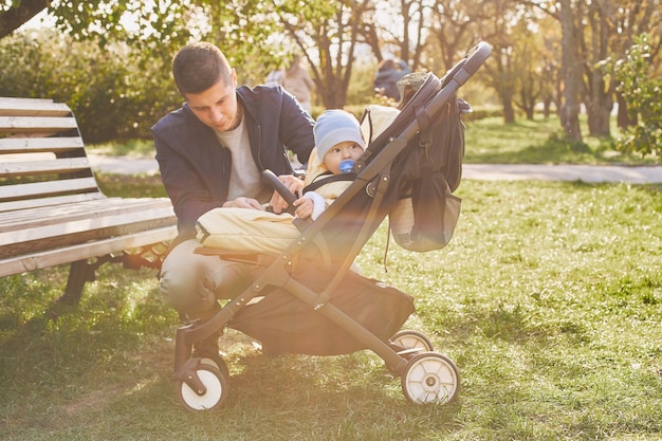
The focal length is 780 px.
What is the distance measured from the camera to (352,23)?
20891 millimetres

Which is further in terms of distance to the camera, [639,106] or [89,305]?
[639,106]

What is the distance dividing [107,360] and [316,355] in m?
1.11

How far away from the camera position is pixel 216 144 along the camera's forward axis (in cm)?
377

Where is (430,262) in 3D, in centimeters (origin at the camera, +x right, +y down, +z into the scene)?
(77, 33, 607)

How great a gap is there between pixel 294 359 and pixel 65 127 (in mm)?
2633

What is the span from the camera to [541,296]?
4.93 meters

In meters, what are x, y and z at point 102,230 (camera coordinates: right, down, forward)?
(-1.21, 0.05, 4.13)

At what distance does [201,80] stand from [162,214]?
1464mm

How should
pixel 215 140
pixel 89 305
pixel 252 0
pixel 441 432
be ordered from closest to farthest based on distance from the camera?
1. pixel 441 432
2. pixel 215 140
3. pixel 89 305
4. pixel 252 0

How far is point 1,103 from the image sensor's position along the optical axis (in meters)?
5.11

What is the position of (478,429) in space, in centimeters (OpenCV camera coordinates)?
(57, 82, 305)

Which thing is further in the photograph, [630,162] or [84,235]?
[630,162]

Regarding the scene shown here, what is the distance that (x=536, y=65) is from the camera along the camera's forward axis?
155 feet

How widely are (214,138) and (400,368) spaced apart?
141cm

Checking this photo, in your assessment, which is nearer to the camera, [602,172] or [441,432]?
[441,432]

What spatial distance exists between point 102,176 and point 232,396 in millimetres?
9412

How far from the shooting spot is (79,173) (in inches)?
215

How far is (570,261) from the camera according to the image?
5840mm

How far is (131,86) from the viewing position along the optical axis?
12.3 metres

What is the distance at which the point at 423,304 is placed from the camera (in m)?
4.89

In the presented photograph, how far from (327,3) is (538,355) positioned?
6.36 metres

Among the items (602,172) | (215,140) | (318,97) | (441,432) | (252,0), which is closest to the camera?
(441,432)
